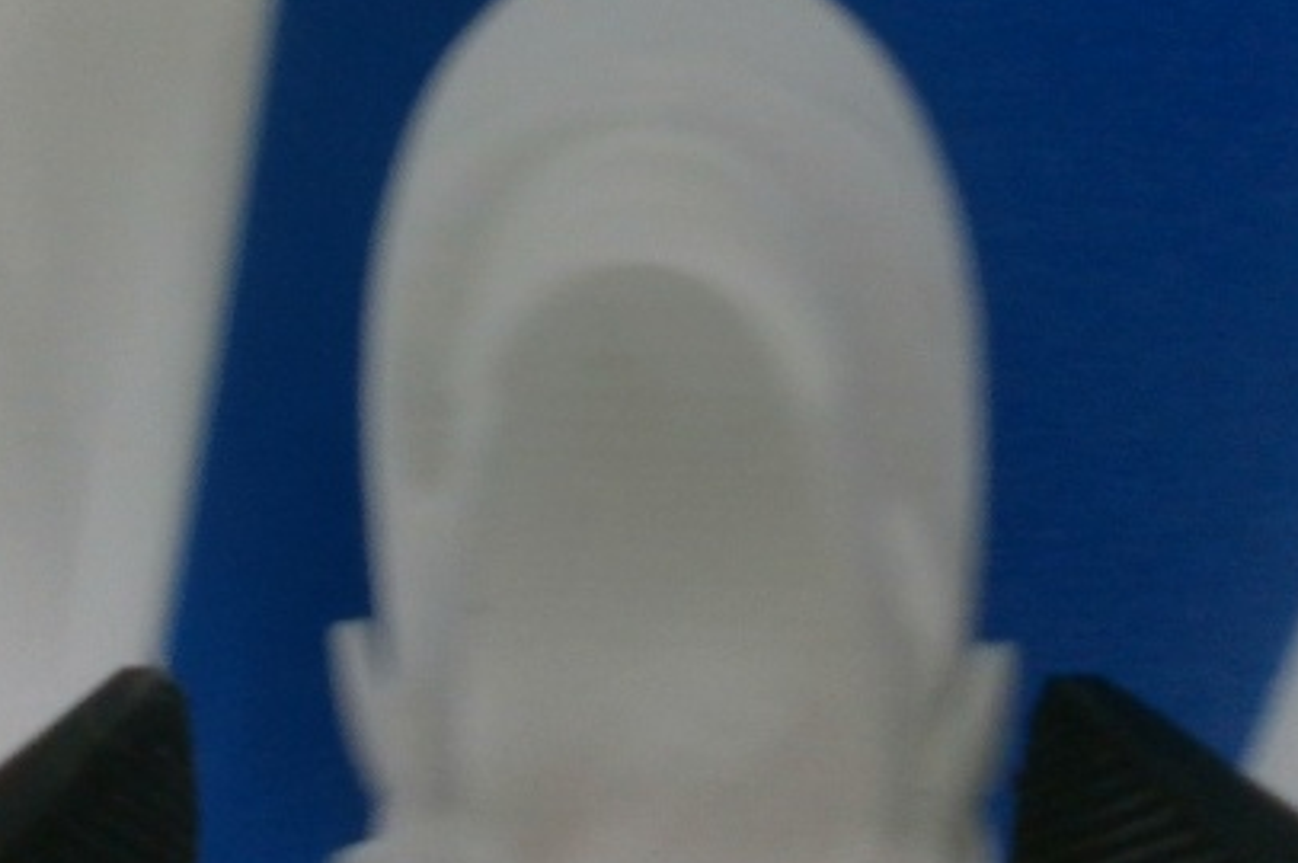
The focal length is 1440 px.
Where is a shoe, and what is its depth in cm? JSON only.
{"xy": [663, 433], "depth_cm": 13.2}
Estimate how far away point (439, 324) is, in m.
0.141
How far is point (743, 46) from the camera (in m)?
0.137
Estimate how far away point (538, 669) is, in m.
0.134
